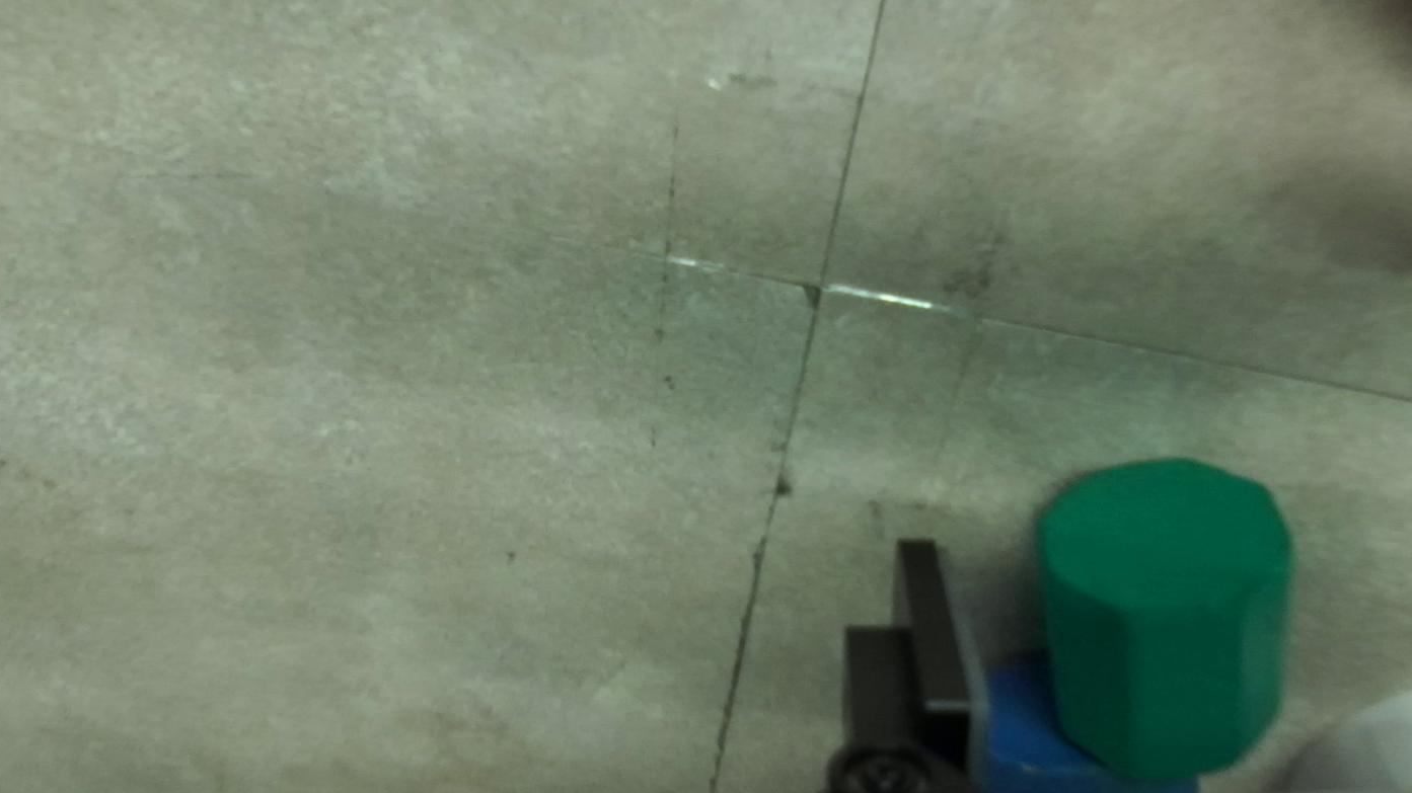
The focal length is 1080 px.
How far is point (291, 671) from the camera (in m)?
0.235
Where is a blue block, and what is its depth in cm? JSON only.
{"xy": [1041, 776], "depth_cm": 19.6}
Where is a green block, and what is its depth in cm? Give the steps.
Position in the image: (1163, 537)
Endpoints: (1157, 462), (1185, 777)
Span in pixels = sqrt((1185 - 1157)**2 + (777 - 462)**2) = 316 px
True span ~ 5.3 cm
Depth = focal length * true span / span in pixels = 1080 * 5.3 / 316 = 18.1 cm
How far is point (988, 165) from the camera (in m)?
0.157
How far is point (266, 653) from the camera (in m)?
0.232
